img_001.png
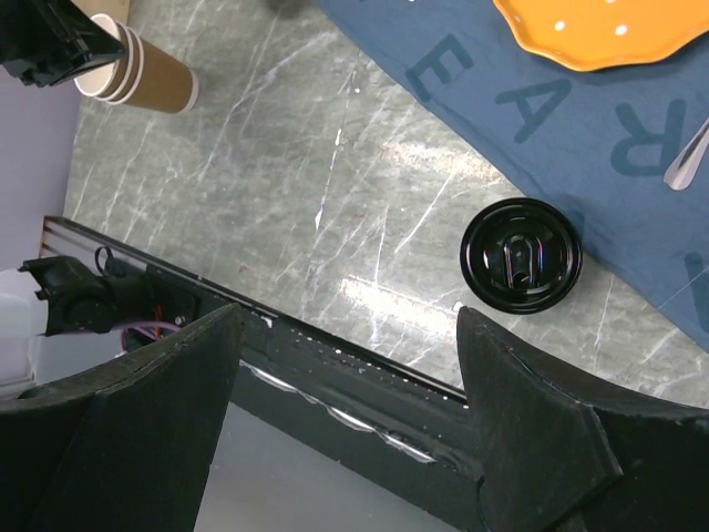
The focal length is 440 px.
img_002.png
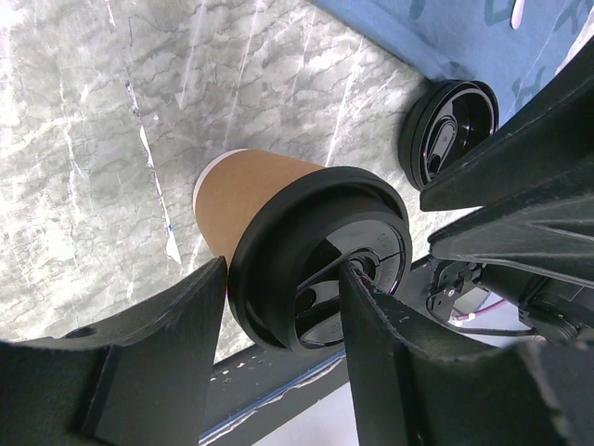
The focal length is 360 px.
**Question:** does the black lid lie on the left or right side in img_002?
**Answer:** Right.

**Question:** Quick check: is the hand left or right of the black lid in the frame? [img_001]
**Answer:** Left.

